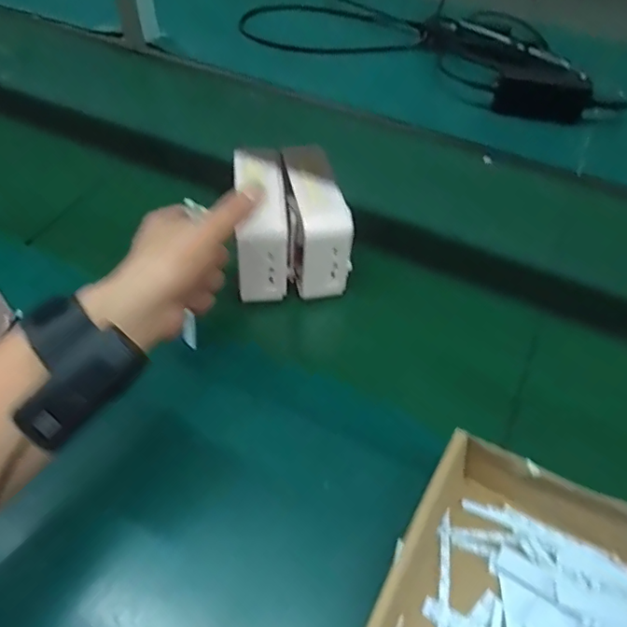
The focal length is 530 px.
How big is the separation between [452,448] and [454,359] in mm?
196

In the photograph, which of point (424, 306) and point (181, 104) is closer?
point (424, 306)

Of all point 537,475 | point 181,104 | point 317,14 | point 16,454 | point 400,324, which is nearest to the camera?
point 16,454

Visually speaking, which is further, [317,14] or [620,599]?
[317,14]

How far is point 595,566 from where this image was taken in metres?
0.352

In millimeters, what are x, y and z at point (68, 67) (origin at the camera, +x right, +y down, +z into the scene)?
(-429, -431, 933)

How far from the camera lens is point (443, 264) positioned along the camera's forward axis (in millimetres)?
537

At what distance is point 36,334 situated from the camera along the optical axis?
302 millimetres

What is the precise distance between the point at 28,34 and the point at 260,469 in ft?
2.675

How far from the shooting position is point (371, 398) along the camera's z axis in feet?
1.698

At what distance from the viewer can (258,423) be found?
0.485m

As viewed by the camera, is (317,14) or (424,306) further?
(317,14)

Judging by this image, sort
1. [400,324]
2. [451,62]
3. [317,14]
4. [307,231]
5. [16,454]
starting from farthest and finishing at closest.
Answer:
[317,14], [451,62], [400,324], [307,231], [16,454]

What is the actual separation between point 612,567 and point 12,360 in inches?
15.53

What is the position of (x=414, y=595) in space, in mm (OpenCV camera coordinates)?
(65, 182, 342)

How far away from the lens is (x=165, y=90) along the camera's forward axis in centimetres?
103.2

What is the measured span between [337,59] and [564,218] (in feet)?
1.533

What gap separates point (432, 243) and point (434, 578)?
31.3cm

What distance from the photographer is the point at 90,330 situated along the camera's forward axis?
0.974 ft

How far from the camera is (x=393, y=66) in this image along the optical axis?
855 mm

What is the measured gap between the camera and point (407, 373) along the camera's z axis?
52.2 centimetres

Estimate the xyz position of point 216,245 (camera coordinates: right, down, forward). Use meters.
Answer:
(-0.069, -0.048, 0.381)

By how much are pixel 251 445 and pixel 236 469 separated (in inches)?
0.97
